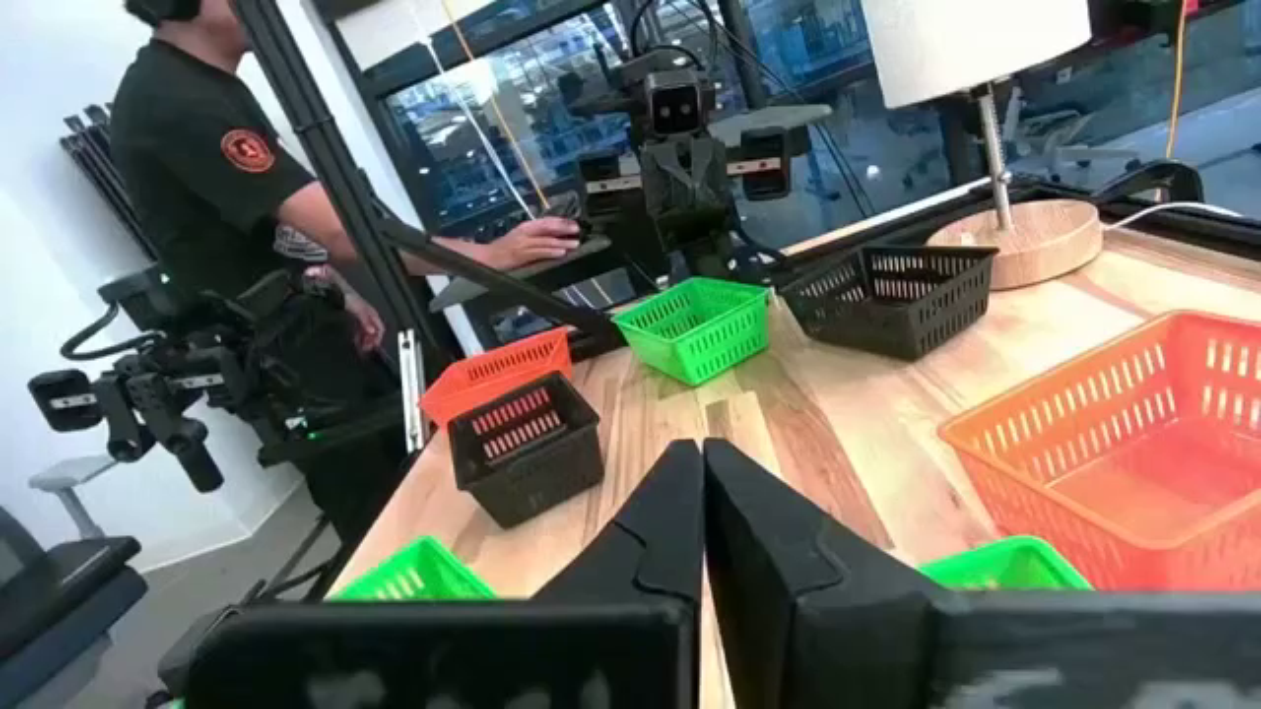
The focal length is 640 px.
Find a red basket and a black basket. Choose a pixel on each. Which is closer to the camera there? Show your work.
Red basket: pixel (1110, 453), depth ≈ 34.2 cm
Black basket: pixel (873, 308), depth ≈ 50.2 cm
Depths: 34.2 < 50.2
Closer to the camera: red basket
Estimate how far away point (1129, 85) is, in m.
3.068
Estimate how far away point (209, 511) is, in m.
2.918
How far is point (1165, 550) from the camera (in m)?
0.228
